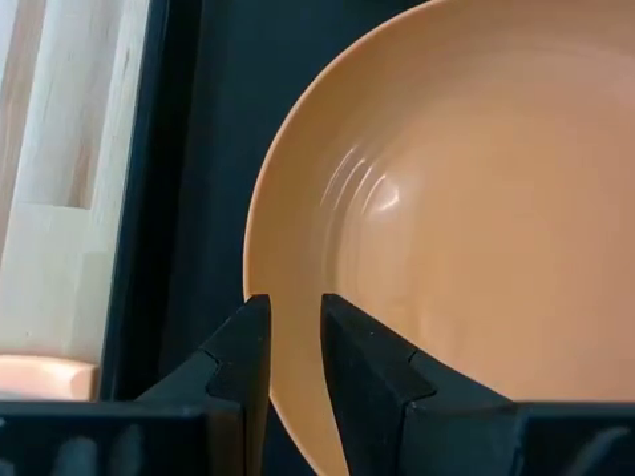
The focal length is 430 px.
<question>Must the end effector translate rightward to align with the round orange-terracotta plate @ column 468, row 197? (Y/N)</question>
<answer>Y.</answer>
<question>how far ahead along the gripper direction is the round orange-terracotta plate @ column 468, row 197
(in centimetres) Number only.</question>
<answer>10.8</answer>
